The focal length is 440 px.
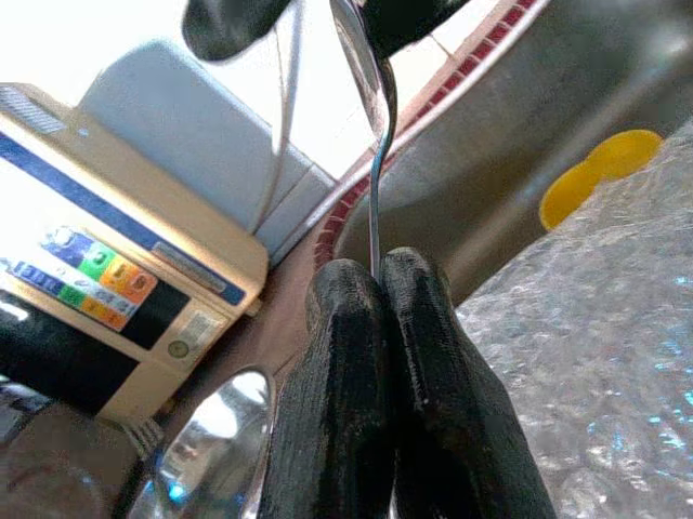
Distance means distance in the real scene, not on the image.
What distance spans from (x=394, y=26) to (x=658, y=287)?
9.7 cm

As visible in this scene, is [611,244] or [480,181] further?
[480,181]

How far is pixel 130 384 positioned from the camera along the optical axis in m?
0.426

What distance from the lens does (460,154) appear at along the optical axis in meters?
0.452

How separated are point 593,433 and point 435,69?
1.615 ft

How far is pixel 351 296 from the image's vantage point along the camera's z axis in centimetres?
7.9

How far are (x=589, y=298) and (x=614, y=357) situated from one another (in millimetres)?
17

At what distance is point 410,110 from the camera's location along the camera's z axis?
48.9cm

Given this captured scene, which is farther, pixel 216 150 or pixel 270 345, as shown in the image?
pixel 216 150

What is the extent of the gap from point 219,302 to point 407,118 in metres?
0.273

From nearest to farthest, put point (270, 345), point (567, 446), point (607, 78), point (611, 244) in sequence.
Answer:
point (567, 446), point (611, 244), point (270, 345), point (607, 78)

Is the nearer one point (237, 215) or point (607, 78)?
point (607, 78)

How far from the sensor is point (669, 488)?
7.8 centimetres

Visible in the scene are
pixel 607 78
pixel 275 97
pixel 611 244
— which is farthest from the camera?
pixel 275 97

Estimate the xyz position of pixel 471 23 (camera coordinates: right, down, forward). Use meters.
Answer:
(0.136, -0.269, 0.495)

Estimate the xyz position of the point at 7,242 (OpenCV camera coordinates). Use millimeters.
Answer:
(-287, -15, 364)

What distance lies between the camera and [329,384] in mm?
61

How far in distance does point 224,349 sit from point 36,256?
18.7 centimetres

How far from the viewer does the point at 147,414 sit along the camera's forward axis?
1.447 feet

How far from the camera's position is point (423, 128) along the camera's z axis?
439mm

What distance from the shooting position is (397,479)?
67mm

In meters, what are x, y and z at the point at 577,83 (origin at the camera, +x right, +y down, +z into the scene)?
(0.225, -0.176, 0.434)

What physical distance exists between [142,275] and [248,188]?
19.1 cm
